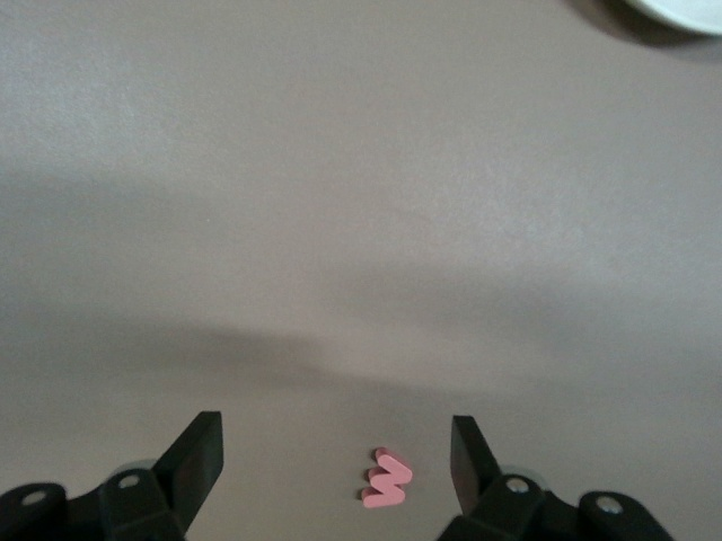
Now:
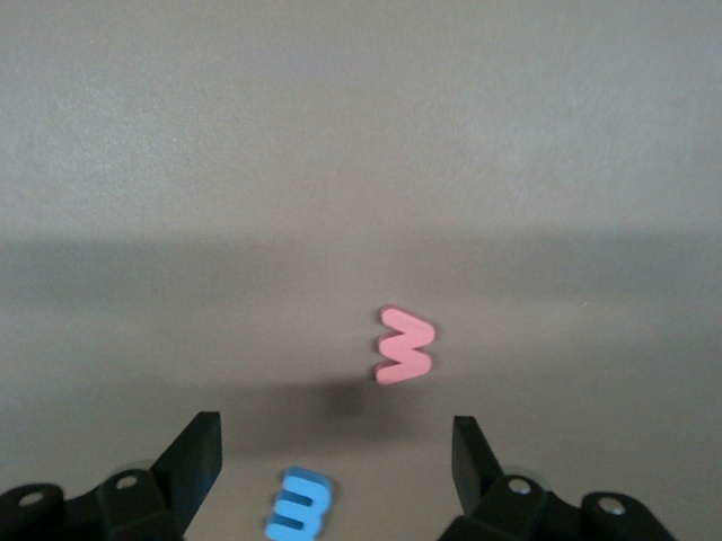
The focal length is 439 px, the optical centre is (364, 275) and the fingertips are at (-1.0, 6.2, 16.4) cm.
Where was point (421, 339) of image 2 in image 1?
[402, 479]
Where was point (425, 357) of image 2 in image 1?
[402, 493]
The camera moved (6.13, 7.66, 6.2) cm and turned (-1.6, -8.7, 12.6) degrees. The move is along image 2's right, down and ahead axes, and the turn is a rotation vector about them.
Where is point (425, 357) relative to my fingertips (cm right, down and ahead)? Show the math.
In image 1: (402, 493)
Lens distortion: small
Corrected for the turn = (402, 493) rotated by (1.6, 8.7, -12.6) degrees = (516, 464)
Parallax in y = 464 - 357 = 107 px
Pixels from centre = 464 - 275 = 189 px
Depth = (focal length × move down - pixels from centre × move ahead) / parallax = (439 × 7.66 - 189 × 6.2) / 107 = (3362.74 - 1171.8) / 107 = 2190.94 / 107 = 20.5 cm
Right of the camera = (x - centre x) × depth / focal length = (425 - 364) × 20.5 / 439 = 2.8 cm
Down from the camera = (y - centre y) × depth / focal length = (357 - 275) × 20.5 / 439 = 3.8 cm
Offset = (right, down, depth) - fingertips = (2.8, 3.8, 20.5) - (-1.0, 6.2, 16.4) = (3.8, -2.4, 4.1) cm
Between the fingers? no
